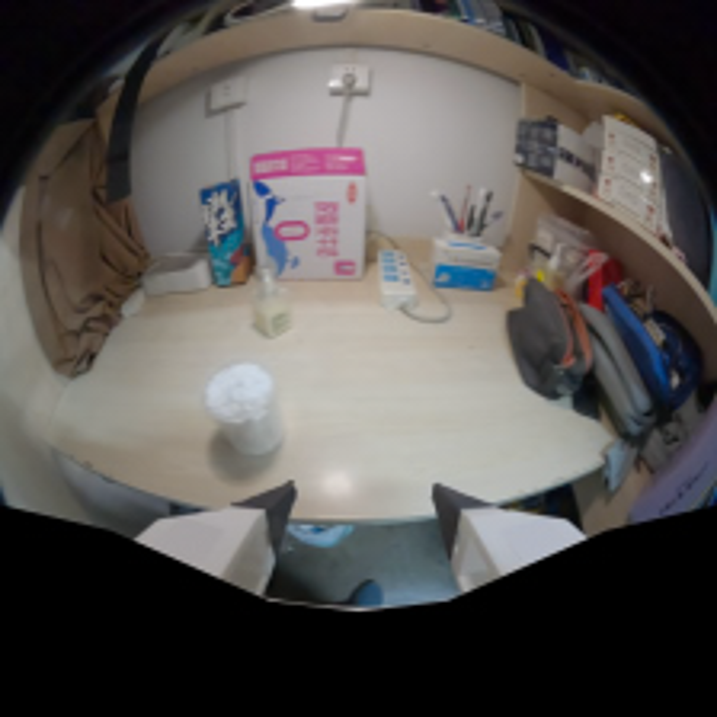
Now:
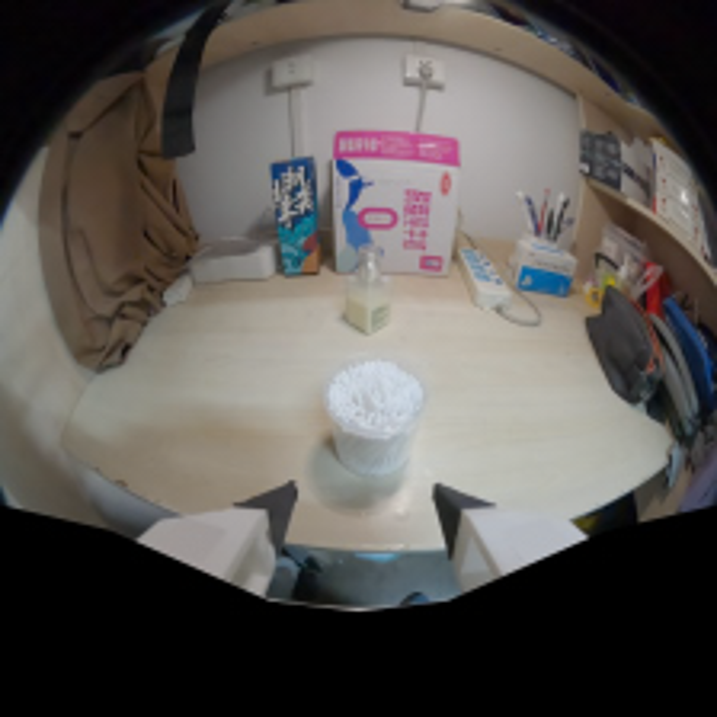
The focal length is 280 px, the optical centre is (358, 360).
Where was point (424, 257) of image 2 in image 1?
[337, 263]
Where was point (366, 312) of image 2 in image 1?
[266, 319]
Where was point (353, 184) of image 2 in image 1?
[268, 202]
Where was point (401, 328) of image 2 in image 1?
[302, 331]
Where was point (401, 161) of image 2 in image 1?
[309, 177]
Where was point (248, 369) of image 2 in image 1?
[176, 372]
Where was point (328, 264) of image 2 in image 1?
[254, 273]
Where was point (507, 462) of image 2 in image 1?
[371, 450]
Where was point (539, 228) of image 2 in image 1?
[459, 225]
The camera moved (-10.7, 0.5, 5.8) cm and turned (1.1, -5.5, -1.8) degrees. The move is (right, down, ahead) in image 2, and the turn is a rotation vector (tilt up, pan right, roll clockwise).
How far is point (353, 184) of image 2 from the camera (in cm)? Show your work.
Match in image 1: (268, 202)
Lens distortion: too large to triangulate
Depth ≈ 40.5 cm
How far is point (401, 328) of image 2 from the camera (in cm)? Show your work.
Match in image 1: (302, 331)
Lens distortion: small
Corrected for the turn = (302, 331) rotated by (-1.1, 5.5, 1.8) degrees = (330, 336)
Disparity in x = 330 - 401 = -71 px
Pixels from centre = 330 - 358 = -28 px
Depth = (focal length * move right - pixels from centre * move ahead) / disparity = (280 * (-10.7) - (-28) * 5.8) / (-71) = (-2996 - (-162.4)) / (-71) = -2833.6 / (-71) = 39.9 cm
